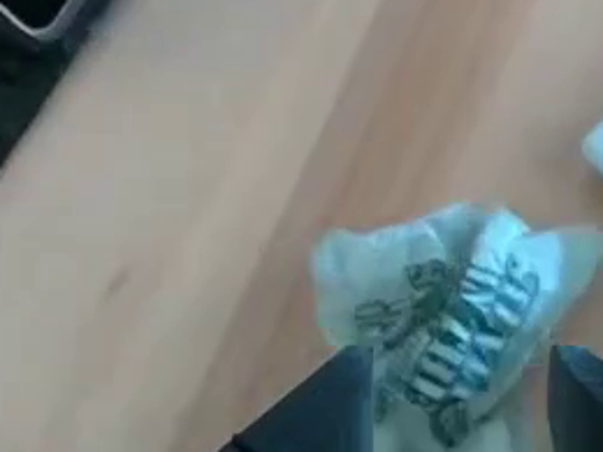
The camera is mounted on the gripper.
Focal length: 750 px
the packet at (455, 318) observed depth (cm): 11.0
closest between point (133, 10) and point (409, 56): point (409, 56)
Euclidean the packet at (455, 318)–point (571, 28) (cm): 7.0
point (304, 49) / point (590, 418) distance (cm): 10.4
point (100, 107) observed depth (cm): 17.5
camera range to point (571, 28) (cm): 14.5
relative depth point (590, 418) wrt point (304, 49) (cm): -7.8
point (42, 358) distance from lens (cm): 15.2
